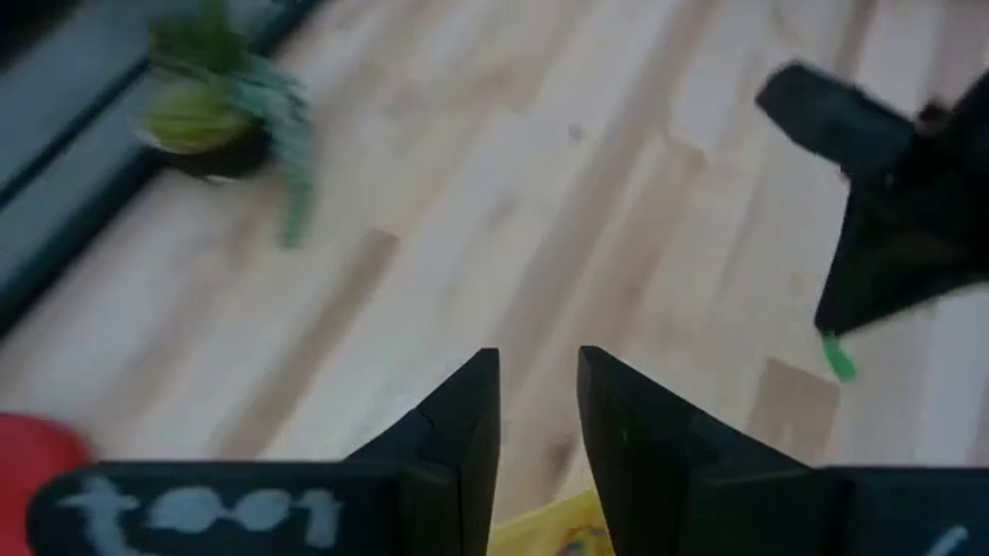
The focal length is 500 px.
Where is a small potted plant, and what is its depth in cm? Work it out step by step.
Pixel: (227, 110)
Edges: (182, 170), (288, 76)
Size in pixels = sqrt((288 - 182)**2 + (170 - 76)**2) = 142 px
Physical size ~ 10.8 cm
Distance = focal length * physical size / size in pixels = 500 * 10.8 / 142 = 38.0 cm
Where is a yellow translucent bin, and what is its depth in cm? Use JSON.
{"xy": [561, 532], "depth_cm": 29.1}
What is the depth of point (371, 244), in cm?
38.1
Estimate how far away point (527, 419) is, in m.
0.320
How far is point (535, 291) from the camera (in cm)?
35.7
